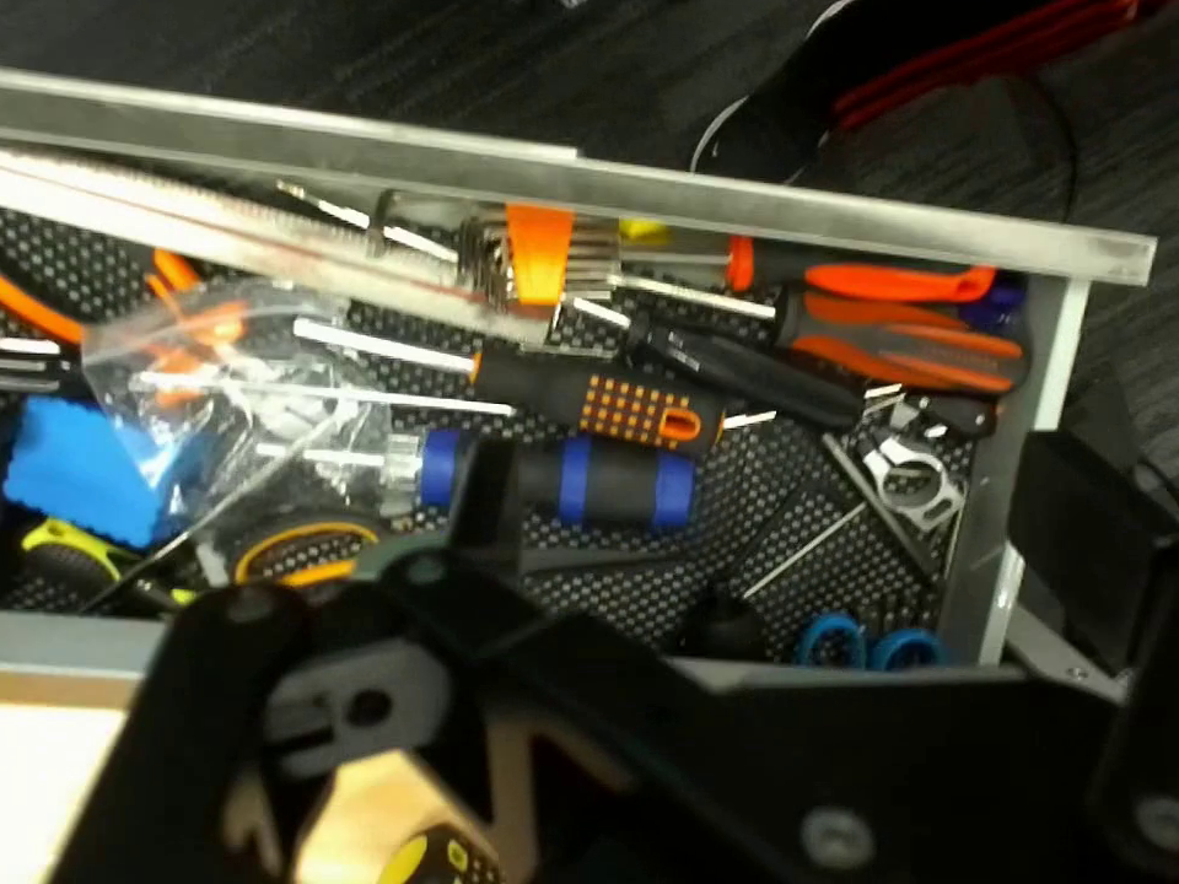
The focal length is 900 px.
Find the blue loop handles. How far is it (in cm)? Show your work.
Location: (910, 637)
Edges: (800, 637), (941, 648)
Apparent size = √((941 − 800)² + (648 − 637)²) = 141 px
Actual size ≈ 6.4 cm
Depth = focal length × actual size / apparent size = 900 × 6.4 / 141 = 40.9 cm
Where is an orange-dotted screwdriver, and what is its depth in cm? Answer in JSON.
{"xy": [599, 399], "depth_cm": 37.4}
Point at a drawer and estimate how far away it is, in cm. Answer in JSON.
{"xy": [833, 219], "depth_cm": 34.5}
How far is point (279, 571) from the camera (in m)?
0.38
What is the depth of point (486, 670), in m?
0.09
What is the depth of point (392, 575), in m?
0.11
